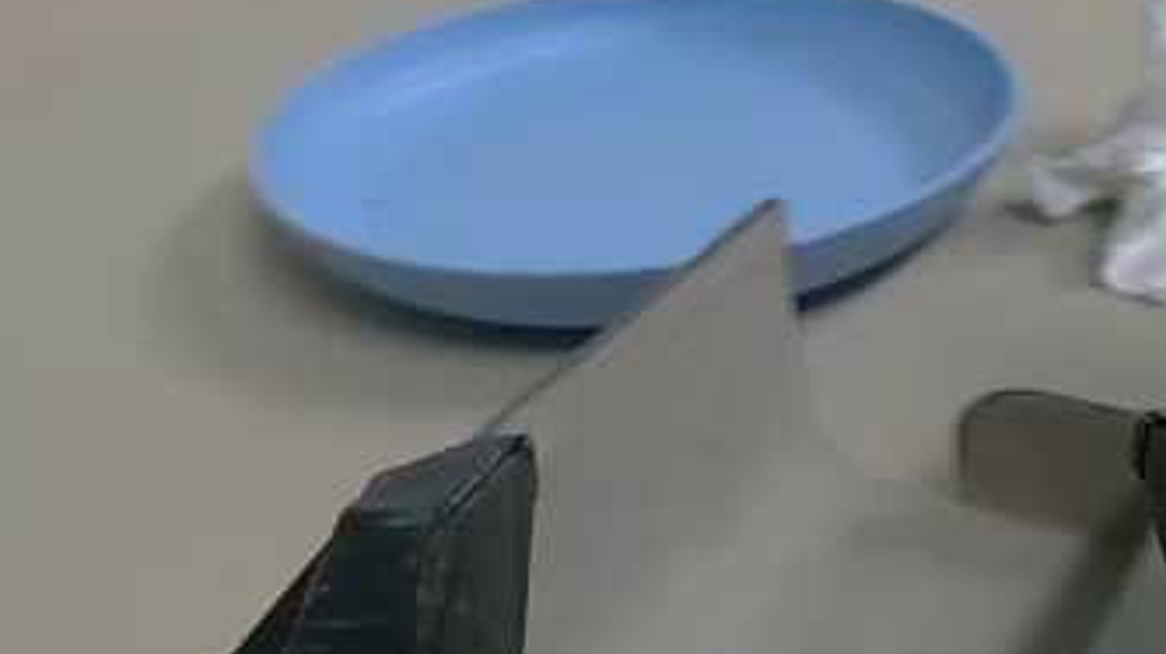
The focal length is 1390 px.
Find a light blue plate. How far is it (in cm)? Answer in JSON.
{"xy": [512, 110], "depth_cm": 39.2}
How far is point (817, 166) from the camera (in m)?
0.350
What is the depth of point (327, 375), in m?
0.284
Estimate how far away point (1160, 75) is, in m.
0.306
